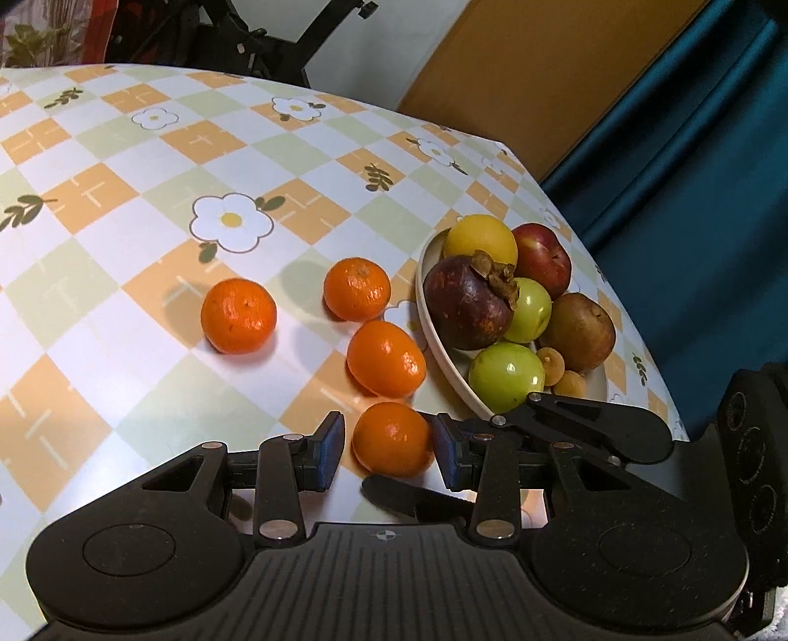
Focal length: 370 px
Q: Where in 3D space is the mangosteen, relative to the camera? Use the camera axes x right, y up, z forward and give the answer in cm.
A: [4.6, 2.1, 19.5]
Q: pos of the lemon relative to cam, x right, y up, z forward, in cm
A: [6.0, 6.9, 24.2]
